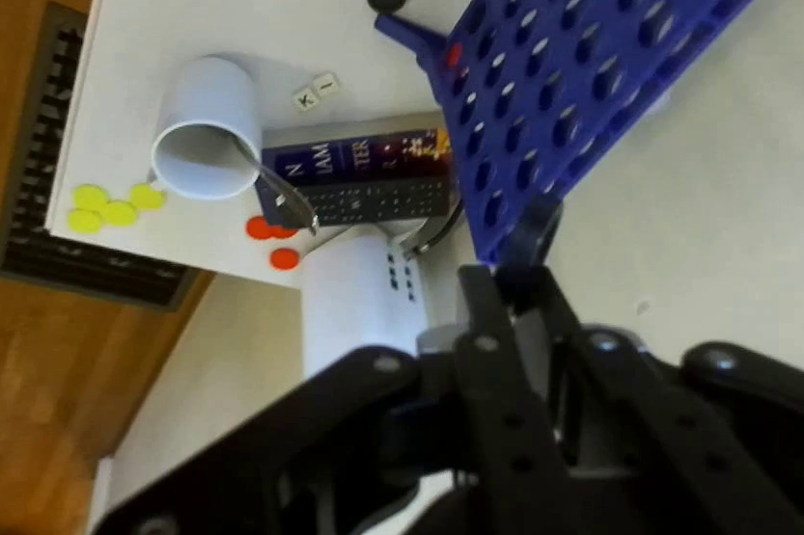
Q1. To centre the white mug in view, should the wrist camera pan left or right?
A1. left

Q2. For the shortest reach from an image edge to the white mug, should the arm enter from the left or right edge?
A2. left

